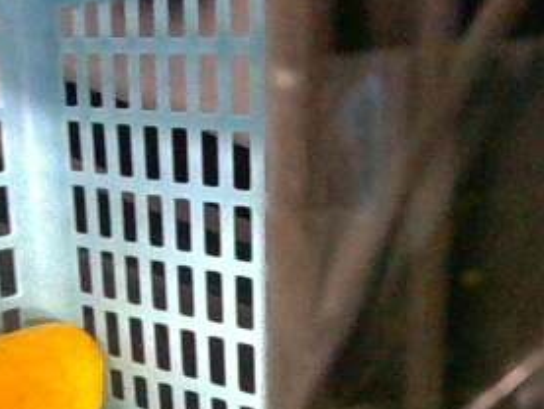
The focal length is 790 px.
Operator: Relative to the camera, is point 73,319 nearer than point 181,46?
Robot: no
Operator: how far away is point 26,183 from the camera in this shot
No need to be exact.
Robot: 35 cm
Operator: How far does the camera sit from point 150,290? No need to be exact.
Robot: 33 cm
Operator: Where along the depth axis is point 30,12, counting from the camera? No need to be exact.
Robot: 33 cm
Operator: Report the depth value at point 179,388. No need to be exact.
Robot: 33 cm
